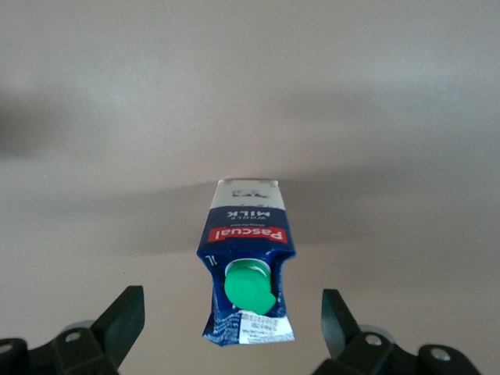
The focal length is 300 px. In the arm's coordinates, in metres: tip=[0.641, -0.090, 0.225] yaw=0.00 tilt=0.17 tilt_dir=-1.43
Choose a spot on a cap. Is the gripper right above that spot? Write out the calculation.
Cap: pixel (247, 285)
Going straight down, the gripper lands at: (234, 277)
Offset right in the image ≈ 0.007 m
Offset up in the image ≈ -0.005 m
Image right, in the arm's axes = (cos(yaw), sin(yaw)) = (cos(0.00), sin(0.00)) = (1.000, 0.000)
Image up, in the arm's axes = (-sin(yaw), cos(yaw)) = (0.000, 1.000)
Move = offset right * image right + offset up * image up = 0.007 * (1.000, 0.000) + (-0.005) * (0.000, 1.000) = (0.007, -0.005) m
Target = tip + move = (0.641, -0.090) + (0.007, -0.005) = (0.648, -0.095) m
Length of the move = sqrt(0.007^2 + (-0.005)^2) = 0.009 m
Lined up (within 0.02 m)? 0.009 < 0.02, so yes
